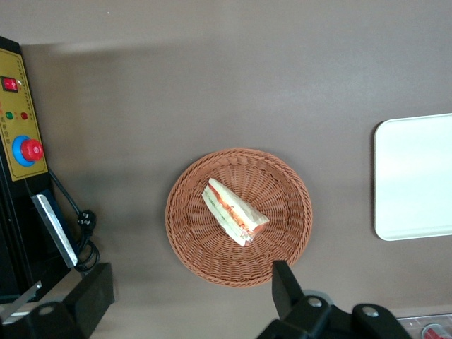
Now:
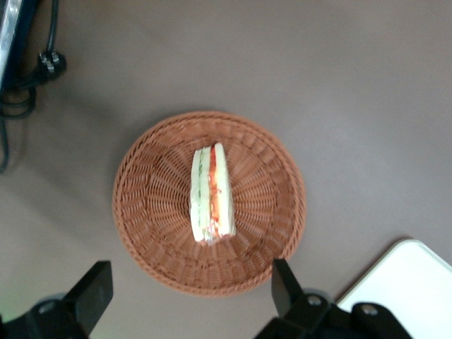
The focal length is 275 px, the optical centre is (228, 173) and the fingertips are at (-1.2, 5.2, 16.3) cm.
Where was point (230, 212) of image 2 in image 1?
[251, 214]
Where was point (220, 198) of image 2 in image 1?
[236, 211]
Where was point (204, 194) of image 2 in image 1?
[226, 216]
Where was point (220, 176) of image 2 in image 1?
[225, 197]
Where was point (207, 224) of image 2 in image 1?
[240, 231]
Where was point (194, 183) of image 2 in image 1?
[215, 214]
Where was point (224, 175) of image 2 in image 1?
[228, 195]
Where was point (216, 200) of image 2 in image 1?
[234, 214]
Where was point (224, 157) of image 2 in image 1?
[220, 184]
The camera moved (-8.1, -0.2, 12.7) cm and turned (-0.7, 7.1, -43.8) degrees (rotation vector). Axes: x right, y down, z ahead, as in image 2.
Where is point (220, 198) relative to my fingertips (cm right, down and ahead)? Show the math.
In image 1: (236, 211)
Lens distortion: small
Corrected for the turn = (236, 211) rotated by (0.7, -7.1, 43.8) degrees = (177, 191)
Shift in x = 177 - 220 = -43 px
Pixels from centre = 177 - 228 = -51 px
Depth = (focal length * move right - pixels from centre * move ahead) / shift = (275 * (-8.1) - (-51) * 12.7) / (-43) = (-2227.5 - (-647.7)) / (-43) = -1579.8 / (-43) = 36.7 cm
Right of the camera = (x - centre x) * depth / focal length = (220 - 228) * 36.7 / 275 = -1.1 cm
Down from the camera = (y - centre y) * depth / focal length = (198 - 173) * 36.7 / 275 = 3.3 cm
Offset = (right, down, depth) - fingertips = (-1.1, 3.3, 36.7) - (-1.2, 5.2, 16.3) = (0.1, -1.9, 20.4) cm
If I closed now, would that point be between the fingertips? no
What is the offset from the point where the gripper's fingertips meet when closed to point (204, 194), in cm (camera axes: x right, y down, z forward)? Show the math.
In image 1: (226, 216)
Lens distortion: small
Corrected for the turn = (226, 216) rotated by (0.7, -7.1, 43.8) degrees = (166, 187)
Shift in x = 166 - 204 = -38 px
Pixels from centre = 166 - 228 = -62 px
Depth = (focal length * move right - pixels from centre * move ahead) / shift = (275 * (-8.1) - (-62) * 12.7) / (-38) = (-2227.5 - (-787.4)) / (-38) = -1440.1 / (-38) = 37.9 cm
Right of the camera = (x - centre x) * depth / focal length = (204 - 228) * 37.9 / 275 = -3.3 cm
Down from the camera = (y - centre y) * depth / focal length = (194 - 173) * 37.9 / 275 = 2.9 cm
Offset = (right, down, depth) - fingertips = (-3.3, 2.9, 37.9) - (-1.2, 5.2, 16.3) = (-2.1, -2.3, 21.6) cm
If I closed now, would that point be between the fingertips? no
